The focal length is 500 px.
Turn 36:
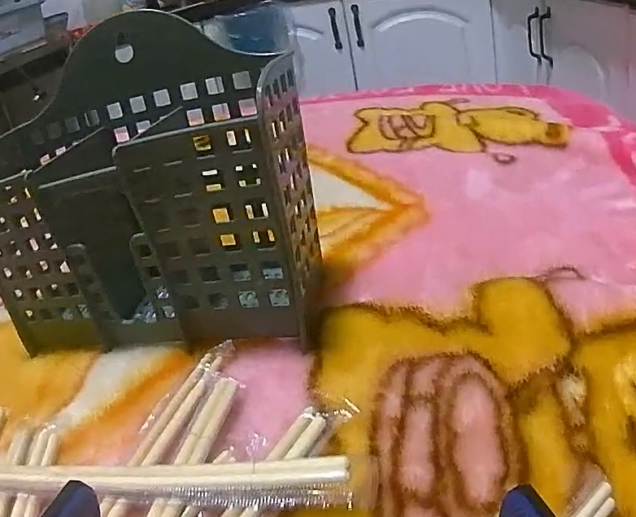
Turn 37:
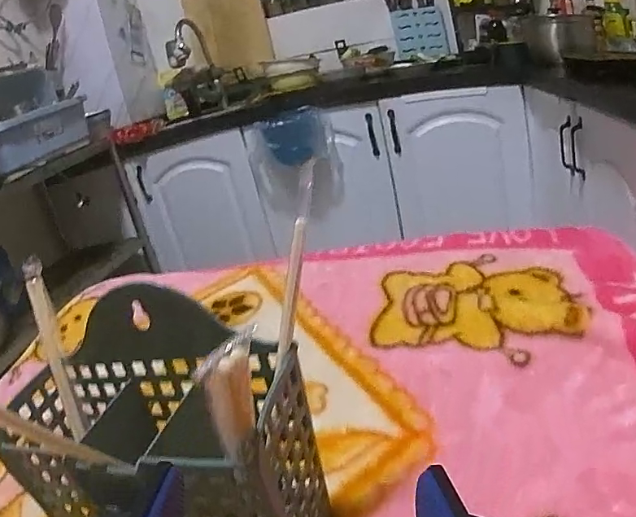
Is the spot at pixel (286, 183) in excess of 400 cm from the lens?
no

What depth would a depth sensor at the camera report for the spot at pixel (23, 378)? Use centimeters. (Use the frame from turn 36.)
23.9 cm

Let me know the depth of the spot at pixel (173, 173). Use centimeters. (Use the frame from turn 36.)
19.0 cm

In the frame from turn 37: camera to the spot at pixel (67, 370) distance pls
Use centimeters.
28.6 cm

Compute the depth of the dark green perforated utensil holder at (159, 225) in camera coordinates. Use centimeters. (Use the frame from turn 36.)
20.3 cm

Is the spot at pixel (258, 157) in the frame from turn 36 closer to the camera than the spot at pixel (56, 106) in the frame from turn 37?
yes

